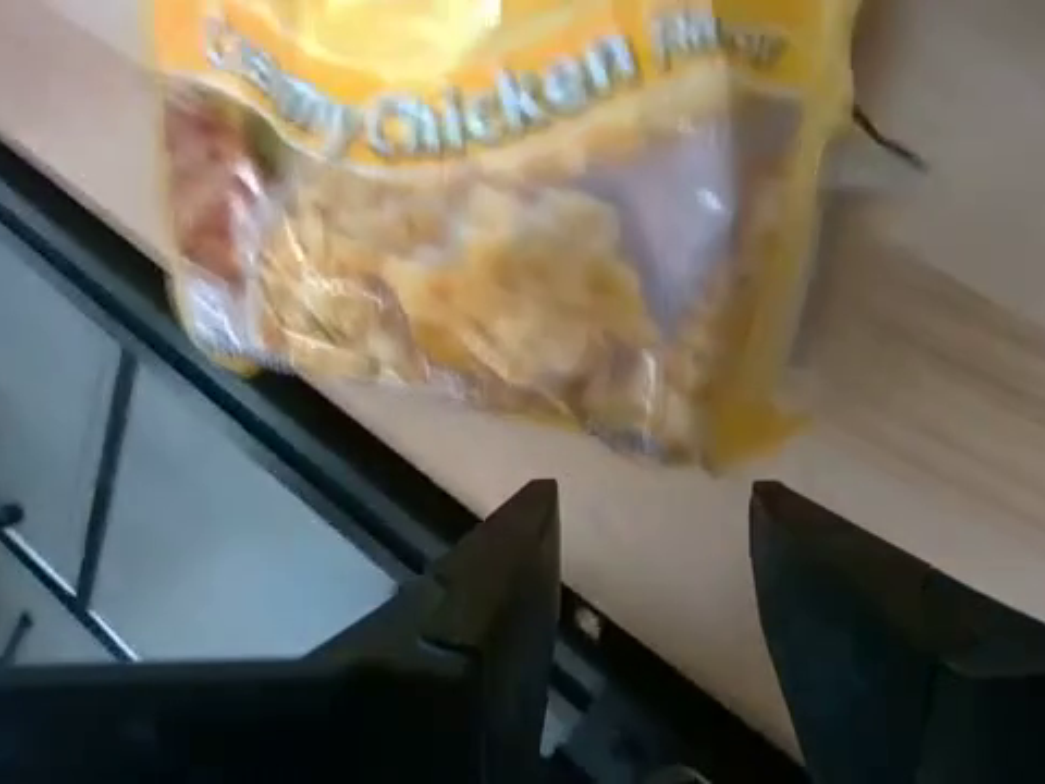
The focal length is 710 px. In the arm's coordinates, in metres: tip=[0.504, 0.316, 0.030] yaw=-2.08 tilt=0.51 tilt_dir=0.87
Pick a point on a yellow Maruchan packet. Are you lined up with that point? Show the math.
Yellow Maruchan packet: pixel (493, 184)
Going straight down, the gripper lands at: (734, 453)
Offset right in the image ≈ -0.029 m
Offset up in the image ≈ 0.049 m
Image right, in the arm's axes = (cos(yaw), sin(yaw)) = (cos(-2.08), sin(-2.08)) = (-0.487, -0.873)
Image up, in the arm's axes = (-sin(yaw), cos(yaw)) = (0.873, -0.487)
Move = offset right · image right + offset up · image up = -0.029 · (-0.487, -0.873) + 0.049 · (0.873, -0.487) = (0.057, 0.001) m
New position = tip + move = (0.504, 0.316) + (0.057, 0.001) = (0.561, 0.317) m
Length of the move = √(0.057² + 0.001²) = 0.057 m
Lined up (within 0.02 m)? 0.057 ≥ 0.02, so no
